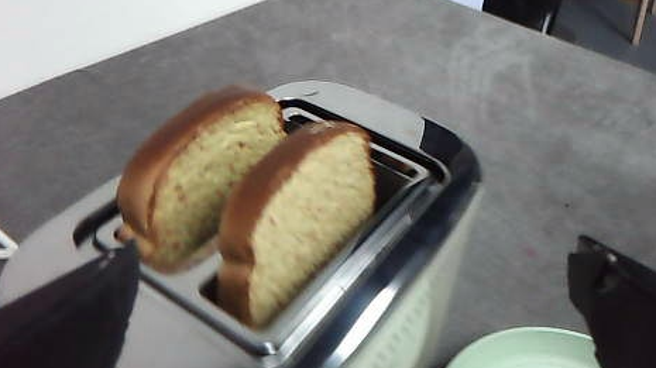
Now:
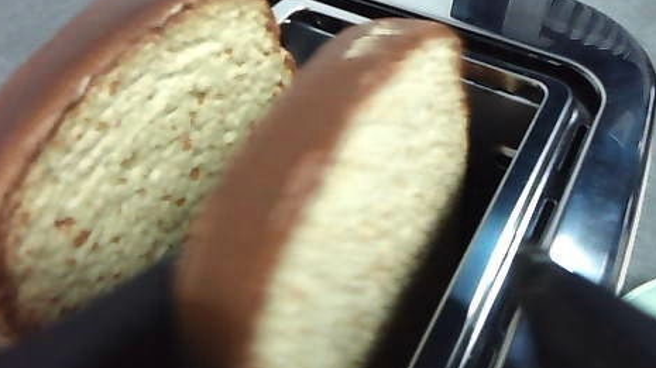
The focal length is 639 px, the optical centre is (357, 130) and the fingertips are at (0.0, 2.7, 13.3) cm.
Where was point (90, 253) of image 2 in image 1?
[183, 206]
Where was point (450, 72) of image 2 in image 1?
[363, 151]
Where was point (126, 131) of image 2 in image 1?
[209, 154]
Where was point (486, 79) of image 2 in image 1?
[393, 165]
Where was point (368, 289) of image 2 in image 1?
[305, 245]
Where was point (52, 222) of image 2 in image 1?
[174, 185]
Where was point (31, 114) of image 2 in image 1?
[177, 137]
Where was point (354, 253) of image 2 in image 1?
[301, 220]
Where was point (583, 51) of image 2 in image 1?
[445, 158]
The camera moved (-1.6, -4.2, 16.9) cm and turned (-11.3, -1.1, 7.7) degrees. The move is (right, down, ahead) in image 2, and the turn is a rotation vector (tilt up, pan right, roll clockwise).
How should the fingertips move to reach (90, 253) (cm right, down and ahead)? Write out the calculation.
Match in image 1: (183, 206)
Lens distortion: small
Without the rotation = (183, 206) rotated by (11.3, 1.1, -7.7) degrees = (201, 101)
Shift in y = 101 - 253 = -152 px
Pixels from centre = 101 - 130 = -29 px
Depth = (focal length · move down - pixels from centre · move ahead) / shift = (639 · (-4.2) - (-29) · 16.9) / (-152) = (-2683.8 - (-490.1)) / (-152) = -2193.7 / (-152) = 14.4 cm
Right of the camera = (x - centre x) · depth / focal length = (90 - 357) · 14.4 / 639 = -6.0 cm
Down from the camera = (y - centre y) · depth / focal length = (253 - 130) · 14.4 / 639 = 2.8 cm
Offset = (right, down, depth) - fingertips = (-6.0, 2.8, 14.4) - (0.0, 2.7, 13.3) = (-6.0, 0.1, 1.1) cm
Between the fingers? no
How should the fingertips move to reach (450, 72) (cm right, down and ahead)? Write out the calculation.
Match in image 1: (363, 151)
Lens distortion: small
Without the rotation = (363, 151) rotated by (11.3, 1.1, -7.7) degrees = (370, 23)
Shift in x = 370 - 450 = -80 px
Pixels from centre = 370 - 357 = 13 px
Depth = (focal length · move right - pixels from centre · move ahead) / shift = (639 · (-1.6) - 13 · 16.9) / (-80) = (-1022.4 - 219.7) / (-80) = -1242.1 / (-80) = 15.5 cm
Right of the camera = (x - centre x) · depth / focal length = (450 - 357) · 15.5 / 639 = 2.3 cm
Down from the camera = (y - centre y) · depth / focal length = (72 - 130) · 15.5 / 639 = -1.4 cm
Offset = (right, down, depth) - fingertips = (2.3, -1.4, 15.5) - (0.0, 2.7, 13.3) = (2.3, -4.1, 2.2) cm
Between the fingers? no
